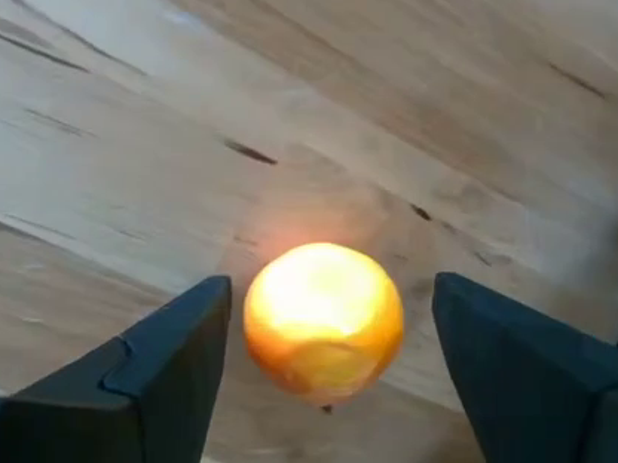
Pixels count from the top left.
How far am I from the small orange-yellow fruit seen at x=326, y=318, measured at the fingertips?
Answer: Roughly 2.0 cm.
